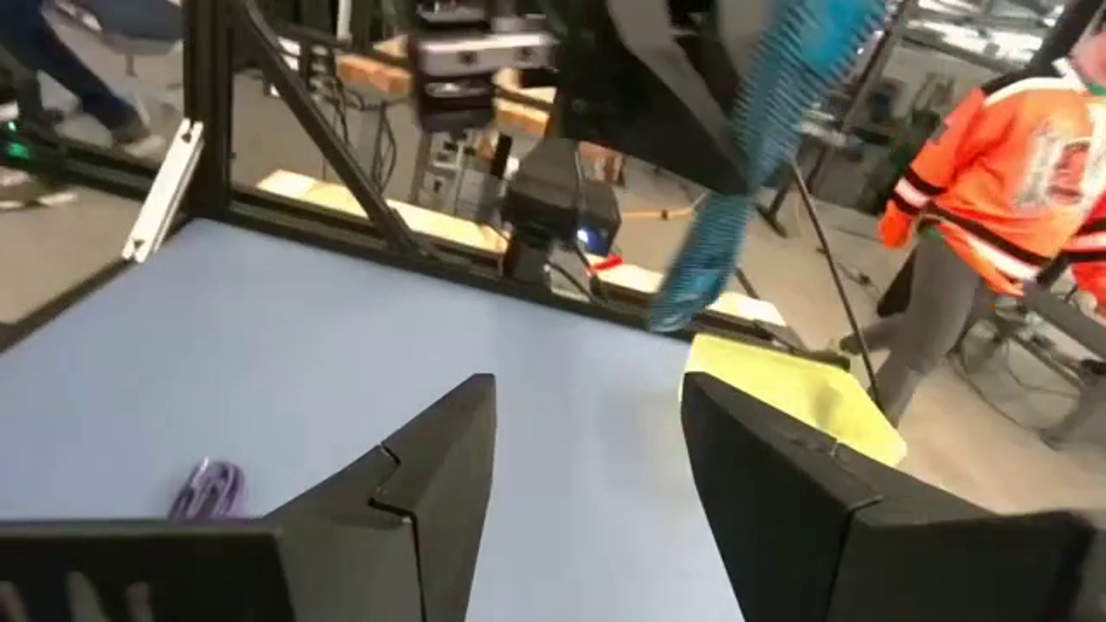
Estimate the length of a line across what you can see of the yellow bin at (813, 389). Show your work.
True size ≈ 20.6 cm
Edges: (694, 338), (900, 434)
Size in pixels = √((900 - 694)² + (434 - 338)²) = 227 px
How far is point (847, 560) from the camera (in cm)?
6.1
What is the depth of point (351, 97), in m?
1.47
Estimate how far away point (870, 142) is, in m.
4.41
